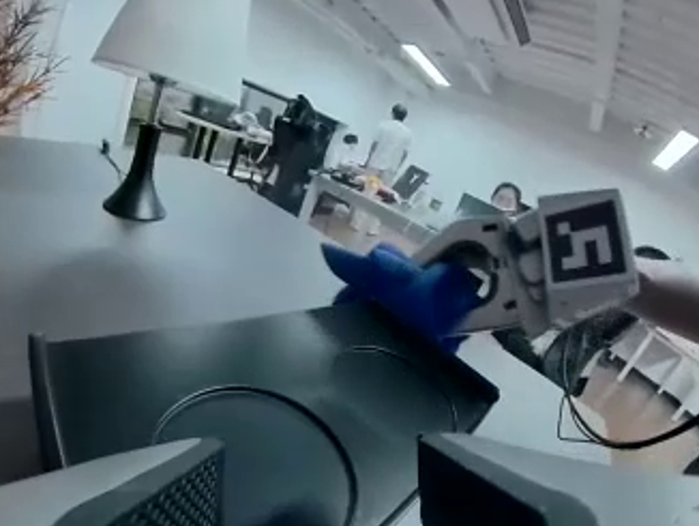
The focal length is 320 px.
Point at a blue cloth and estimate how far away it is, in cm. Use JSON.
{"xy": [438, 295], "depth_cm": 26.0}
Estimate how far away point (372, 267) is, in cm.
28.8
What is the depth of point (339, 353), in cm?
15.7
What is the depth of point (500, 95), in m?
3.805
